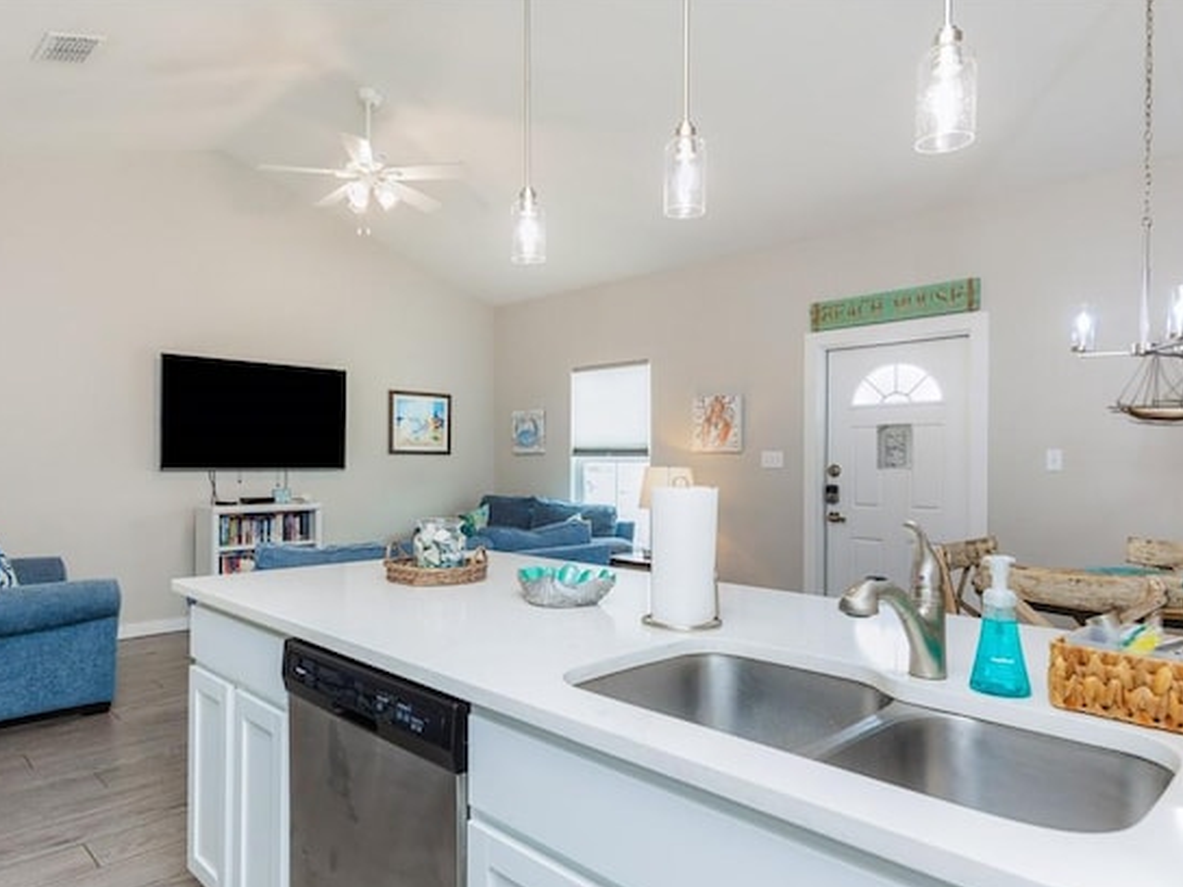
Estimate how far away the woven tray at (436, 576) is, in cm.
215.6
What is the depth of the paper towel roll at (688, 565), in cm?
155.9
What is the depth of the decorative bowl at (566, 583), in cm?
182.6
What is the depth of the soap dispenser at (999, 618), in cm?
112.4
